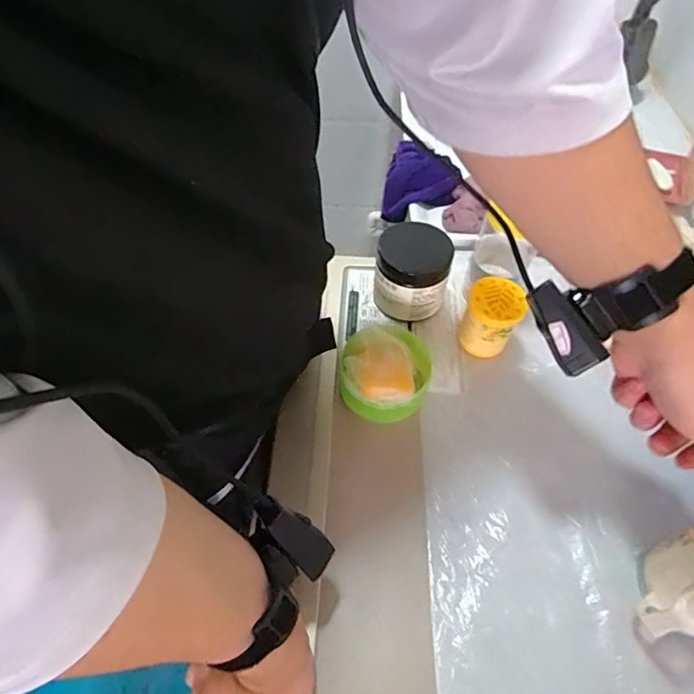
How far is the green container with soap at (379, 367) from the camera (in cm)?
53.4
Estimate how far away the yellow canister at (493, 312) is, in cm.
56.6
